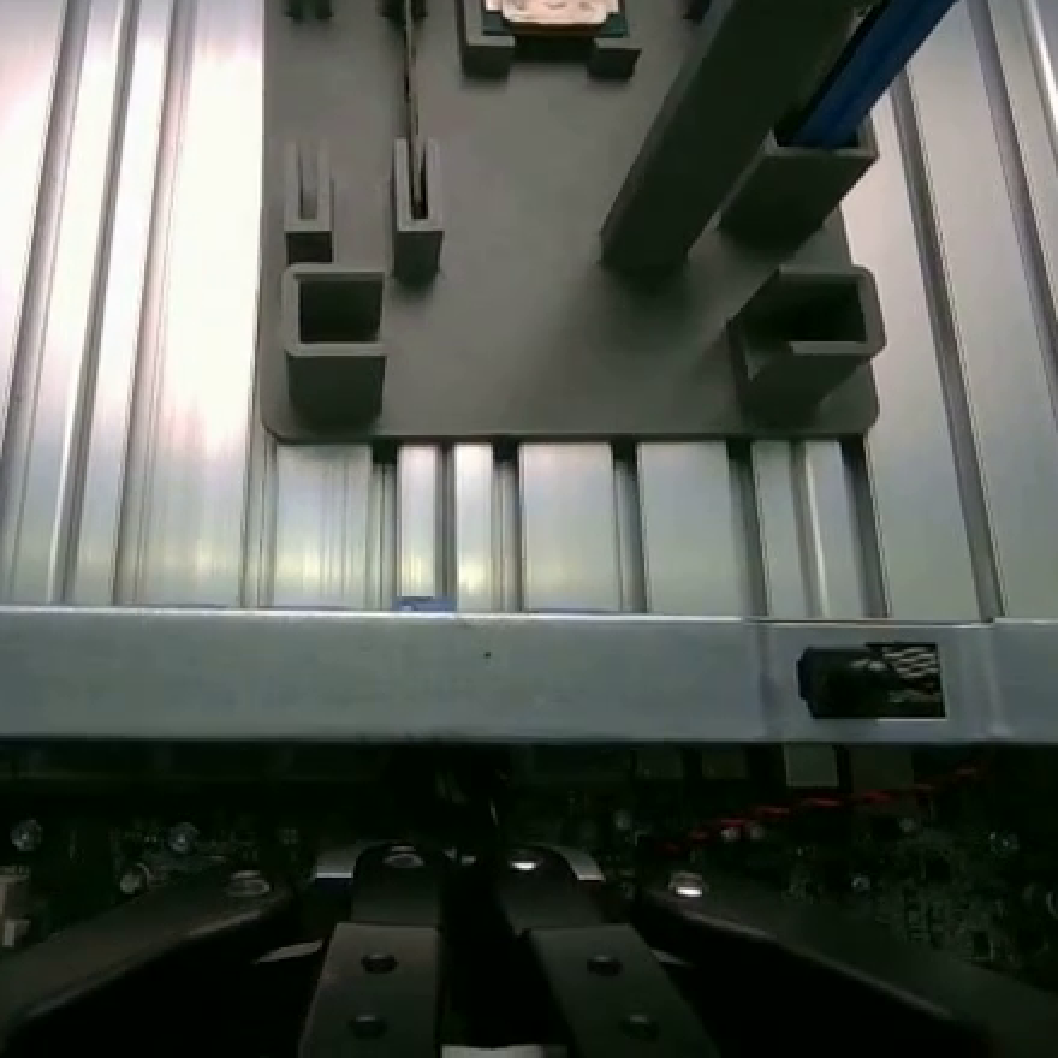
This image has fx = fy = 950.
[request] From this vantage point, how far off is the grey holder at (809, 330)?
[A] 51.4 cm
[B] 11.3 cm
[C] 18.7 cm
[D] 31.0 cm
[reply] [D]
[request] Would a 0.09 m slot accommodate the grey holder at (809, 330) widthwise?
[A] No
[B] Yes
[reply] [B]
